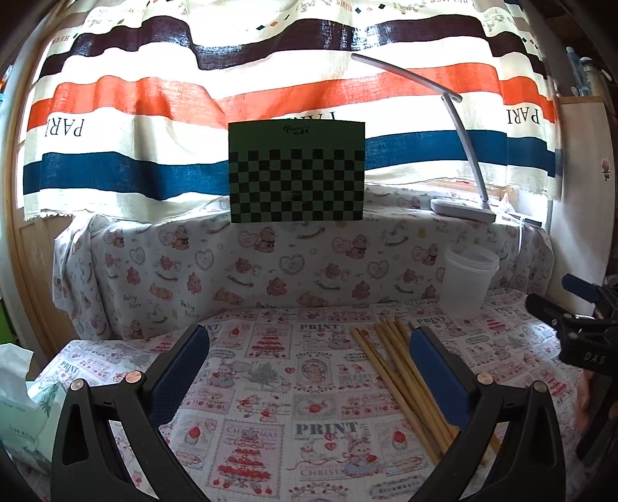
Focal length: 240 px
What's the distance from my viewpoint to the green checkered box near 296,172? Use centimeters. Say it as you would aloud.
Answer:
twenty-eight centimetres
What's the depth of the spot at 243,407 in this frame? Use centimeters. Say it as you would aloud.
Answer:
nineteen centimetres
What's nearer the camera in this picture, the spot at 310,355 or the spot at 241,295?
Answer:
the spot at 310,355
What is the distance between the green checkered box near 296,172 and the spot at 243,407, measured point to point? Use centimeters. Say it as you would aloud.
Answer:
twenty-seven centimetres
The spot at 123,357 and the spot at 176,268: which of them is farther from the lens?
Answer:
the spot at 176,268
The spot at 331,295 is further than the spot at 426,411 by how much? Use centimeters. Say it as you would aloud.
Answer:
twenty centimetres
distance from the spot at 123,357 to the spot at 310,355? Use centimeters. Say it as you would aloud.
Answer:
twenty-six centimetres
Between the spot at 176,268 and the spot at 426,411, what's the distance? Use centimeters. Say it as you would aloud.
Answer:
thirty-eight centimetres
